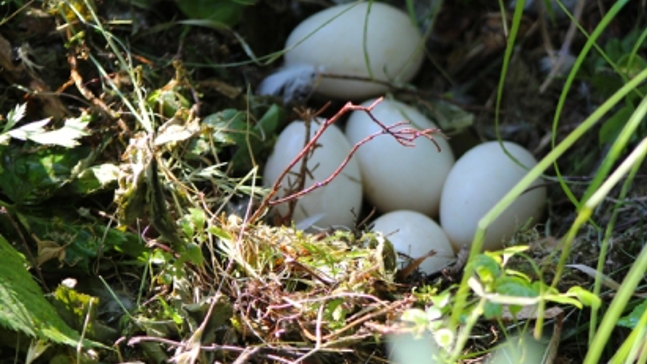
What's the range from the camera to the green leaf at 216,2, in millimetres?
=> 587 mm.
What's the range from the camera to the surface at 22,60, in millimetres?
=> 509 mm.
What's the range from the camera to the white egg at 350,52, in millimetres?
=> 585 mm.
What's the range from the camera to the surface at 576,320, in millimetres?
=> 492 mm.
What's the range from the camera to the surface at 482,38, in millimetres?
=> 628 mm.
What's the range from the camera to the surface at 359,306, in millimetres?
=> 464 mm.
